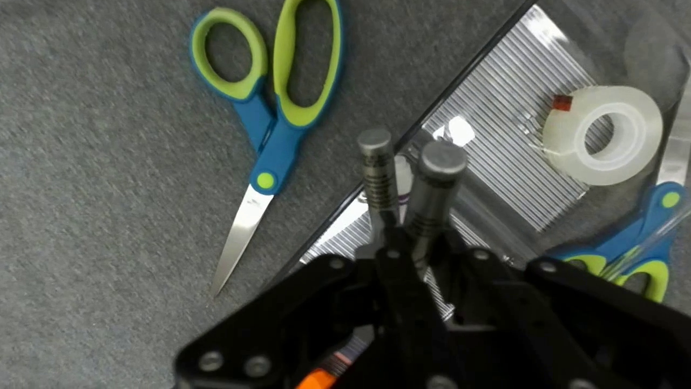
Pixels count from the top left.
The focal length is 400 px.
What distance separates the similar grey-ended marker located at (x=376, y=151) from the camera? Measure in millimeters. 162
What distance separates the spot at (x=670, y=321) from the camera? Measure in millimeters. 97
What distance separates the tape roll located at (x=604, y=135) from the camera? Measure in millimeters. 242
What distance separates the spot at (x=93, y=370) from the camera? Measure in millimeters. 305
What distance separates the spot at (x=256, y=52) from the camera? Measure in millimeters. 226
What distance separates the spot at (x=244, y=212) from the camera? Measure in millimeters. 262
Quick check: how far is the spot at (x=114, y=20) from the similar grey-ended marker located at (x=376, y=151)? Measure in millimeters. 183
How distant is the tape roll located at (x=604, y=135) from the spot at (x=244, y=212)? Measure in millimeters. 231
